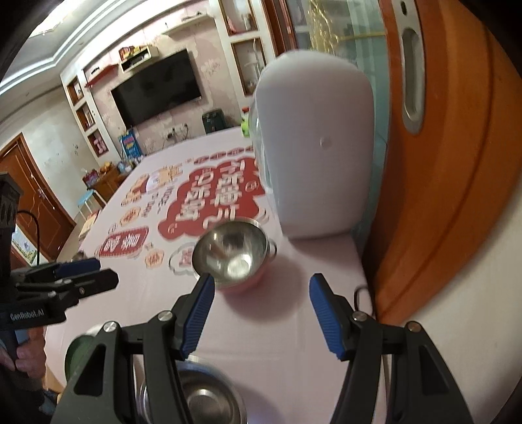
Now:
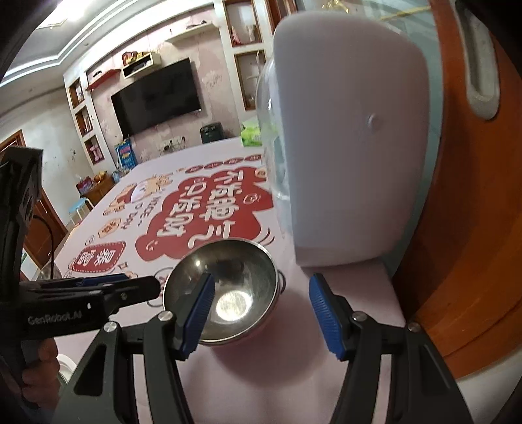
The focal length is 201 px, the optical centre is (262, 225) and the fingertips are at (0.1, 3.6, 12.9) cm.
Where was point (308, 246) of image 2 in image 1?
[290, 223]
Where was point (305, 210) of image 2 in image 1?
[284, 199]
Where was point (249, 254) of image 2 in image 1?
[249, 229]
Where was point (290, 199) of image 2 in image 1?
[273, 193]
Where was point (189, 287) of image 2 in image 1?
[208, 254]
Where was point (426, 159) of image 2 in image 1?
[374, 157]
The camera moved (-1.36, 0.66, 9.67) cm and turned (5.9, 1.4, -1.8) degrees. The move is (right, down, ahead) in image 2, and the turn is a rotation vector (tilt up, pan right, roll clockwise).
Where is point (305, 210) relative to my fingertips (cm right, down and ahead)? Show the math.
In image 1: (284, 199)
Lens distortion: small
Without the rotation = (284, 199) rotated by (-5.9, -1.4, 1.8) degrees = (279, 220)
Shift in x = 279 − 305 = -26 px
Pixels from centre = 279 − 262 = 17 px
Depth = (focal length × move right − pixels from centre × move ahead) ÷ shift = (201 × (-1.36) − 17 × 9.67) ÷ (-26) = (-273.36 − 164.39) ÷ (-26) = -437.75 ÷ (-26) = 16.8 cm
Right of the camera = (x − centre x) × depth ÷ focal length = (305 − 262) × 16.8 ÷ 201 = 3.6 cm
Down from the camera = (y − centre y) × depth ÷ focal length = (210 − 225) × 16.8 ÷ 201 = -1.3 cm
From the fingertips = (right, down, depth) − fingertips = (3.6, -1.3, 16.8) − (0.1, 3.6, 12.9) = (3.5, -4.9, 3.9) cm
Is that point where the fingertips would close? no
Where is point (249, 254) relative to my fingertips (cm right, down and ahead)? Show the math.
In image 1: (249, 229)
Lens distortion: small
Without the rotation = (249, 229) rotated by (-5.9, -1.4, 1.8) degrees = (243, 249)
Shift in x = 243 − 249 = -6 px, too small to triangulate
Depth by eye ≈ 20.9 cm
Right of the camera = (x − centre x) × depth ÷ focal length = (249 − 262) × 20.9 ÷ 201 = -1.4 cm
Down from the camera = (y − centre y) × depth ÷ focal length = (254 − 225) × 20.9 ÷ 201 = 3.0 cm
From the fingertips = (right, down, depth) − fingertips = (-1.4, 3.0, 20.9) − (0.1, 3.6, 12.9) = (-1.5, -0.6, 8.0) cm
Is that point where the fingertips would close? no
